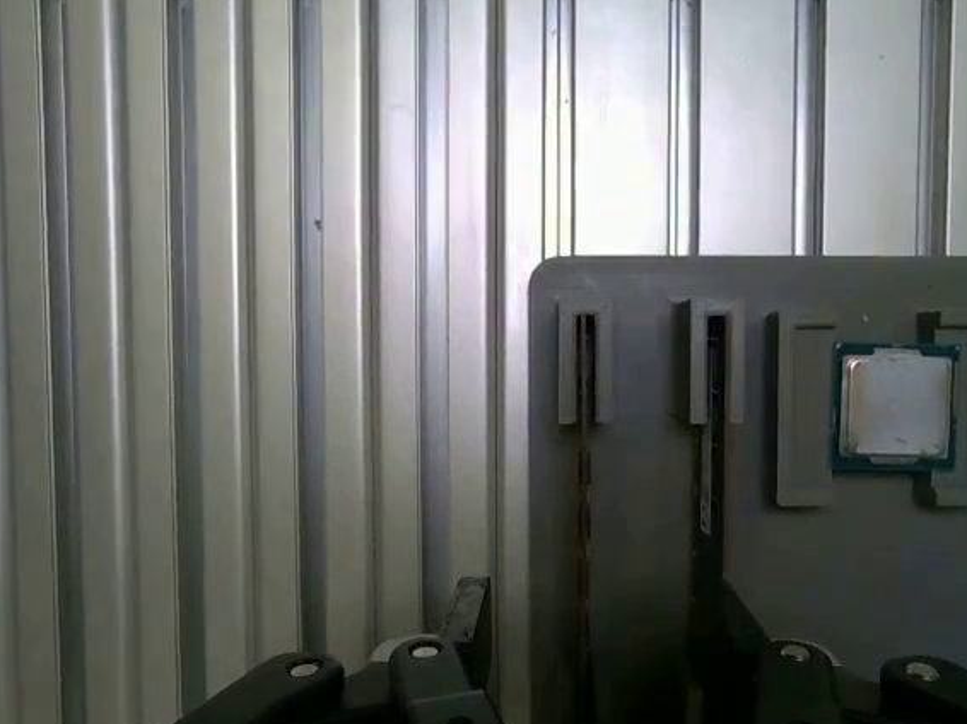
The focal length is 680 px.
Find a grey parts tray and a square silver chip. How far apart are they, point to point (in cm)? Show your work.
Grey parts tray: at (880, 564), depth: about 20.7 cm
Square silver chip: at (896, 388), depth: about 19.3 cm
Offset in the image plane: about 5.4 cm
Depth offset = 20.7 - 19.3 = 1.4 cm
Distance = sqrt(offset in the image plane^2 + depth offset^2) = sqrt(5.4^2 + 1.4^2) = 5.6 cm
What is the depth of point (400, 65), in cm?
20.9
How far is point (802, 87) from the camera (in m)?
0.210
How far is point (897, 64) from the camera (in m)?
0.207
